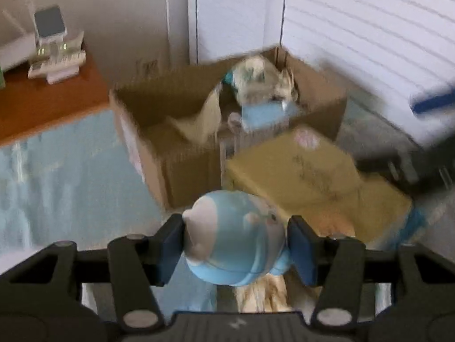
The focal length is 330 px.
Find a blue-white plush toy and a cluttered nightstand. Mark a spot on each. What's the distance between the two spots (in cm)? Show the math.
Blue-white plush toy: at (235, 232), depth ~ 12.7 cm
Cluttered nightstand: at (28, 107), depth ~ 54.3 cm
Difference across the image ~ 41.5 cm
Depth difference = 54.3 - 12.7 = 41.6 cm
Distance = sqrt(difference across the image**2 + depth difference**2) = sqrt(41.5**2 + 41.6**2) = 58.8 cm
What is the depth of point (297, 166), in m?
0.27
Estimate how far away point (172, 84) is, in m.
0.38
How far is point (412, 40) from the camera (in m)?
0.37
